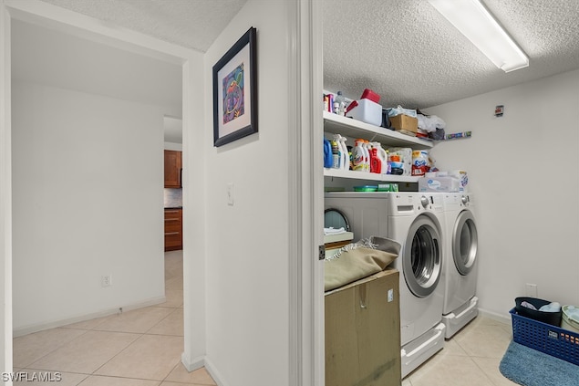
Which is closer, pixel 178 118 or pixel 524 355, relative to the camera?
pixel 524 355

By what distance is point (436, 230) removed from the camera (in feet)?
6.59

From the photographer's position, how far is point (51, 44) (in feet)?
5.53

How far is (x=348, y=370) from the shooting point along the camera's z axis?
50.8 inches

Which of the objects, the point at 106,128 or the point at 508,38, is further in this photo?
the point at 106,128

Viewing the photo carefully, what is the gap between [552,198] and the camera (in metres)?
2.25

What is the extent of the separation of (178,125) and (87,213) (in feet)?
6.87

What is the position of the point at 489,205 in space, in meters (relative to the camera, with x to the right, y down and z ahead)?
(1.93, 0.12, 2.59)

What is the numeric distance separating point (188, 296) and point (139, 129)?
185 cm

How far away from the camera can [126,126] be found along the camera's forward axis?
104 inches

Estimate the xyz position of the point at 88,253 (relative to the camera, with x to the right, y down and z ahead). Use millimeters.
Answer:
(-1846, 554, 2473)

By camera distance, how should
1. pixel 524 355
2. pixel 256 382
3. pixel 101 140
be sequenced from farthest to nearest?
1. pixel 101 140
2. pixel 524 355
3. pixel 256 382

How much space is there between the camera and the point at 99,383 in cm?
161

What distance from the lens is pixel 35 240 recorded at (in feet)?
7.40

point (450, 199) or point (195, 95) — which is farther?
point (450, 199)

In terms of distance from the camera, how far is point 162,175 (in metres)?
2.88

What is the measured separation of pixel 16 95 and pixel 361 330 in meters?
3.06

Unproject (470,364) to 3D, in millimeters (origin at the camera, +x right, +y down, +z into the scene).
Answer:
(1240, 1178, 1843)

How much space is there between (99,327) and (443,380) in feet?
8.79

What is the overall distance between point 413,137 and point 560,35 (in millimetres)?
1188

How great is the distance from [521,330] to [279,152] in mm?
2409

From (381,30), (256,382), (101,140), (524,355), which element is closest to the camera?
(256,382)

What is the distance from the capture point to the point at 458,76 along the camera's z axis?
7.35 ft
